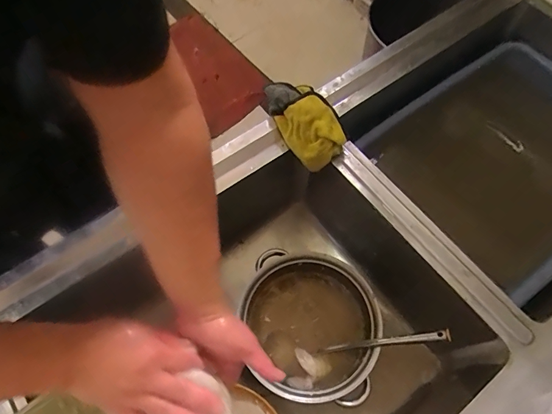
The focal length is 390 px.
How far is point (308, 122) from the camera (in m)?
0.576
